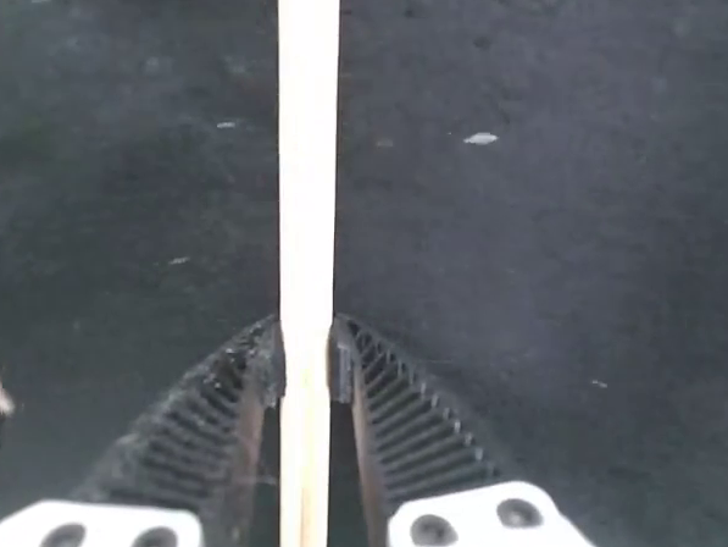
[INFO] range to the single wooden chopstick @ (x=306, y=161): 12 centimetres.
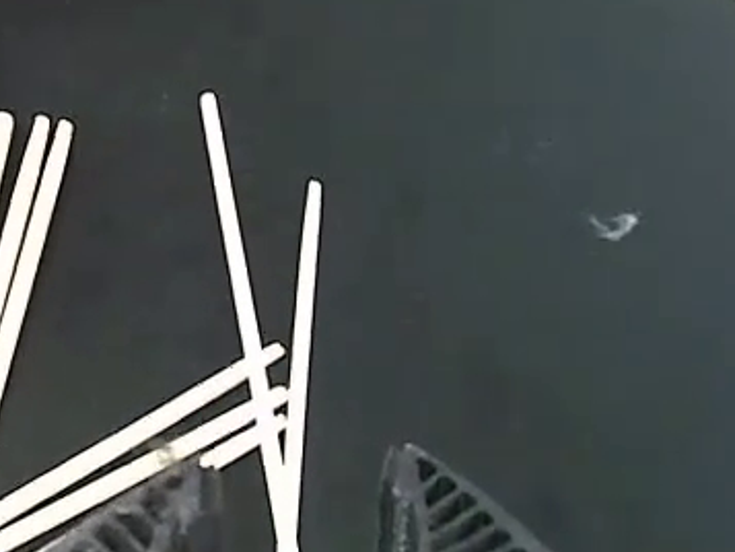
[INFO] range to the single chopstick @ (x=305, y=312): 32 centimetres.
